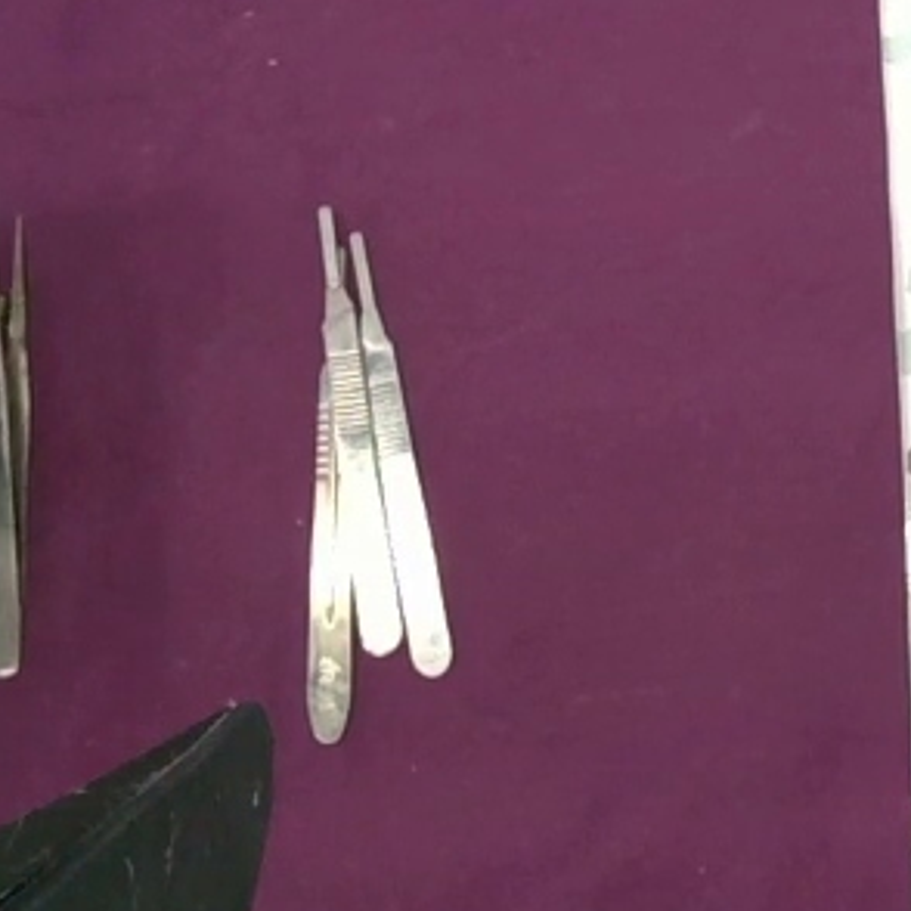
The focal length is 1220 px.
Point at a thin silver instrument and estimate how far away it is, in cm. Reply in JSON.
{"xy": [413, 559], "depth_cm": 32.4}
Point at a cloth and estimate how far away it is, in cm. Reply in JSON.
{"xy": [587, 906], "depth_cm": 30.7}
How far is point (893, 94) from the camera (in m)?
0.32
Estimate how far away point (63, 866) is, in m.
0.09
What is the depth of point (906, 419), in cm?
31.0
